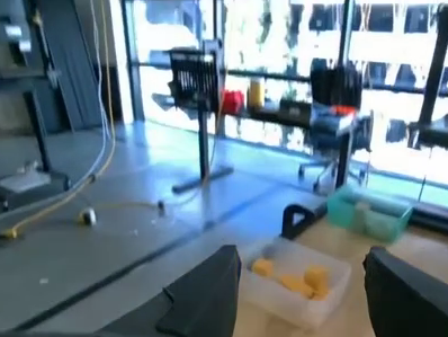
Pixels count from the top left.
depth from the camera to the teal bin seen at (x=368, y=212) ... 0.860 m
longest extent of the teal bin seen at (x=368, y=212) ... 0.190 m
